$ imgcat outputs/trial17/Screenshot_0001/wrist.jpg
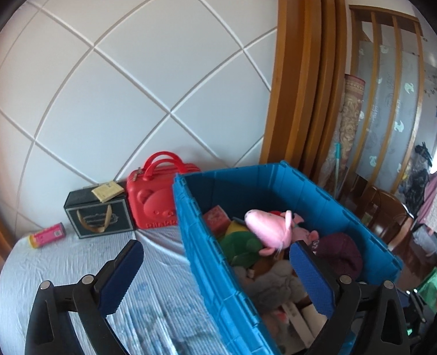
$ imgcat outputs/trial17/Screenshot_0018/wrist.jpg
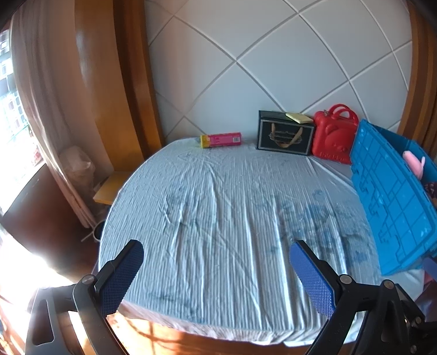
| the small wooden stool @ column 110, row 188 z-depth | 102.2 centimeters. |
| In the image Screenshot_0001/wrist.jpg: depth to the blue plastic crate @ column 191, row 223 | 36.9 centimeters. |
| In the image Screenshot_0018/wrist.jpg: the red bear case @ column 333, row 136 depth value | 72.1 centimeters. |
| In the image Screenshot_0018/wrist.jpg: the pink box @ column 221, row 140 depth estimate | 91.5 centimeters. |
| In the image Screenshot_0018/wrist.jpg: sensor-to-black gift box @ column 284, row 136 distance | 82.9 centimeters. |
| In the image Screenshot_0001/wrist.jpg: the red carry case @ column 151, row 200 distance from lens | 61.0 centimeters. |
